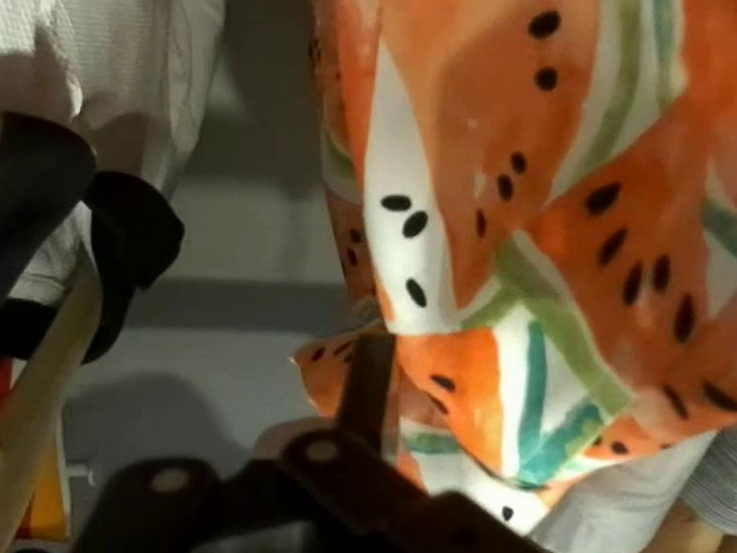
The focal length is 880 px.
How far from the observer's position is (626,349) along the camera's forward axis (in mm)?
137

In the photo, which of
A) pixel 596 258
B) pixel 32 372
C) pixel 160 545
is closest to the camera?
pixel 160 545

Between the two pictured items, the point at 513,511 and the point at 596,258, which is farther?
the point at 513,511

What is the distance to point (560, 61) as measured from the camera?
13.4 cm

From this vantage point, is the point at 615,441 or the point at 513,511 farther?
the point at 513,511

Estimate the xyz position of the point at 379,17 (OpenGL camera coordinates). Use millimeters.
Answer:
(2, 46, -156)

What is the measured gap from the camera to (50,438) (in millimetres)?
328

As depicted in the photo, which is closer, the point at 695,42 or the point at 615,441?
the point at 695,42

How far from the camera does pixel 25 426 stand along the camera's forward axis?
0.991 ft

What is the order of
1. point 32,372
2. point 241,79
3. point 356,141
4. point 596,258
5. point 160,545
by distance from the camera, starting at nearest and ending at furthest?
1. point 160,545
2. point 596,258
3. point 356,141
4. point 32,372
5. point 241,79

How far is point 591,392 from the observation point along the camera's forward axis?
14.9cm

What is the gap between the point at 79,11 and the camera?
31.1 centimetres

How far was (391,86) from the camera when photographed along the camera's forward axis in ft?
0.52

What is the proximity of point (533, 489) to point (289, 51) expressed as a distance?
358 millimetres

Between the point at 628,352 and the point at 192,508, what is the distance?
0.233 feet

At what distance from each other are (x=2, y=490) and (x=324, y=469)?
0.21 m

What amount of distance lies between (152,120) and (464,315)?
274 mm

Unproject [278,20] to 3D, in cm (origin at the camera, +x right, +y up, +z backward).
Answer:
(-4.8, 14.0, -48.4)

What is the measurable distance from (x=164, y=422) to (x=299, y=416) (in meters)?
0.08

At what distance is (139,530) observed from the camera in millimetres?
102

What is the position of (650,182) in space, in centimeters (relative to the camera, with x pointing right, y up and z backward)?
(4.2, 1.4, -12.6)

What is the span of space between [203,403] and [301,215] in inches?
5.17

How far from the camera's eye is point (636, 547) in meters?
0.23
